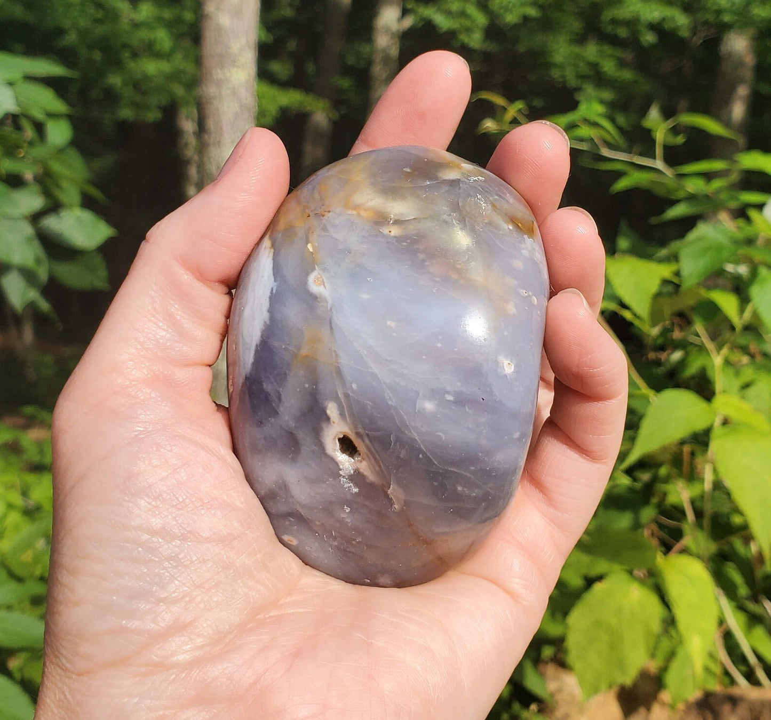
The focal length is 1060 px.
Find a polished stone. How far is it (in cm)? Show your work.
Position in the image: (389, 363)
Edges: (360, 582), (416, 147)
Size in the image = √((416 − 360)² + (582 − 147)²) = 439 px
Actual size ≈ 8.5 cm
Distance from the camera = focal length × actual size ÷ size in the image = 1060 × 8.5 ÷ 439 = 20.5 cm
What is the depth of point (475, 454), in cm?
20.3
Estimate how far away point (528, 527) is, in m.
0.241
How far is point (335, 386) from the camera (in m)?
0.202
